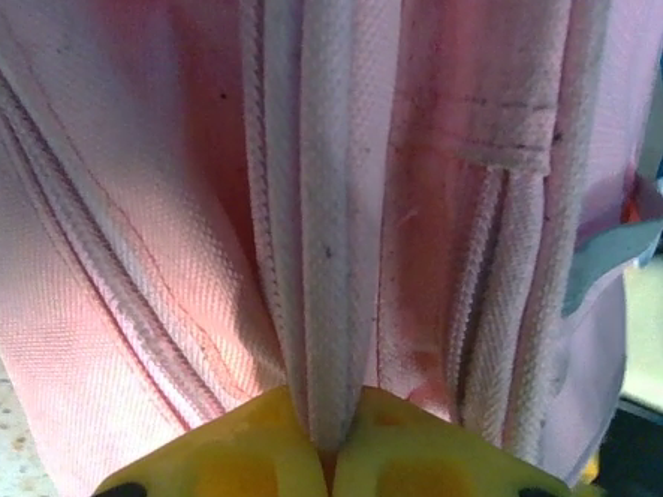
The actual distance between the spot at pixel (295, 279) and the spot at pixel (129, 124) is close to 5 cm.
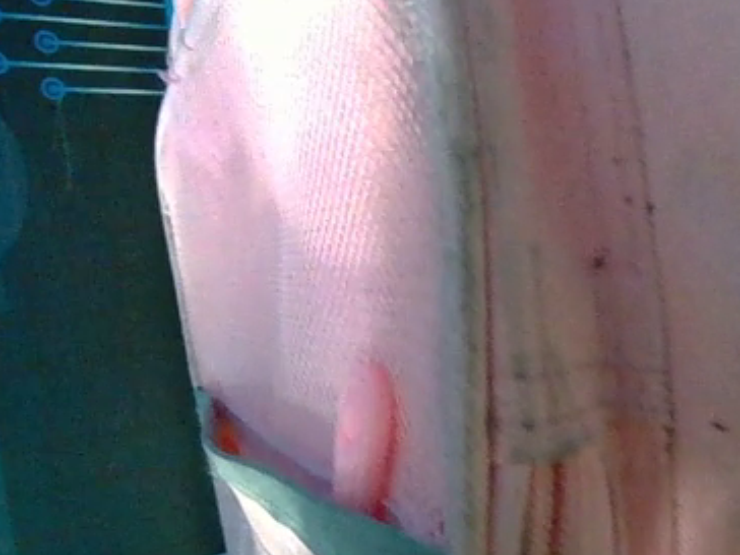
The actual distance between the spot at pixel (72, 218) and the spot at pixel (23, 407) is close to 16 cm.
